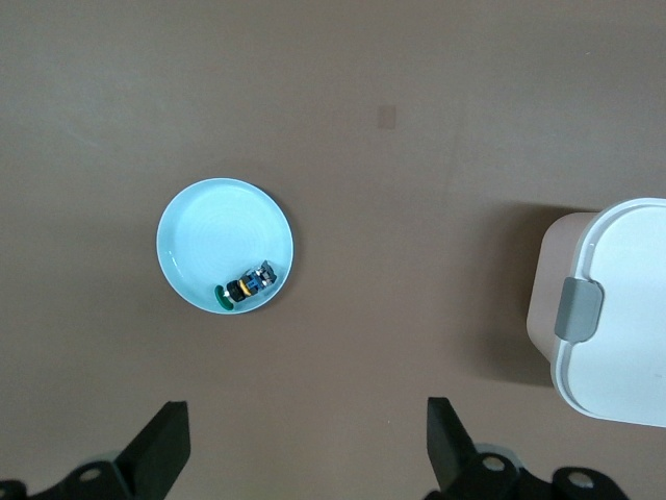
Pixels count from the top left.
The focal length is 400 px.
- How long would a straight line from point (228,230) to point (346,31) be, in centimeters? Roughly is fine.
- 30 centimetres
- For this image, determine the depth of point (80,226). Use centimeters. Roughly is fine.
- 56 centimetres
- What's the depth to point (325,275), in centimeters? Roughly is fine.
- 56 centimetres
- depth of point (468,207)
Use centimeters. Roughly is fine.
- 54 centimetres
